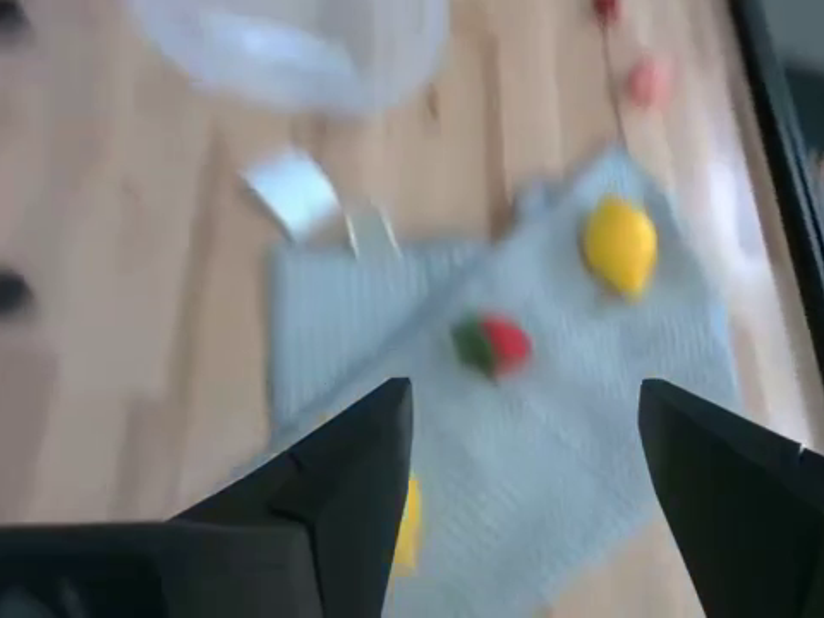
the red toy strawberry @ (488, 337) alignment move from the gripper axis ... left by 0.010 m; down by 0.067 m
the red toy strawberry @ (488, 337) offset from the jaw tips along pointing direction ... 0.186 m
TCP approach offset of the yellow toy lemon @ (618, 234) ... 0.236 m
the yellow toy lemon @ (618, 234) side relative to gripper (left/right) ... right
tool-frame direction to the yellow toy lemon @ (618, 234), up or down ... down
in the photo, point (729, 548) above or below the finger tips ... below
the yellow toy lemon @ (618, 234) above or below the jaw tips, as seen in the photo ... above
